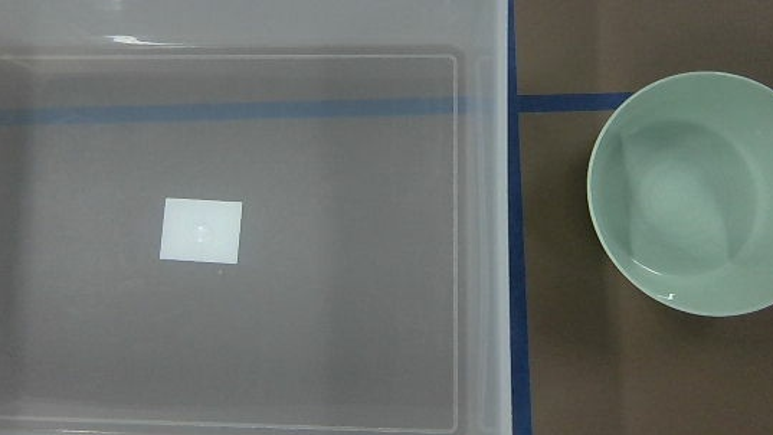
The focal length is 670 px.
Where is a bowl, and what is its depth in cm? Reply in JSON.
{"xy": [711, 190], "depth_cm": 36.8}
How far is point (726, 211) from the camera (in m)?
0.366
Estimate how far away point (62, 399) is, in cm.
37.1
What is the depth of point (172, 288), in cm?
37.6
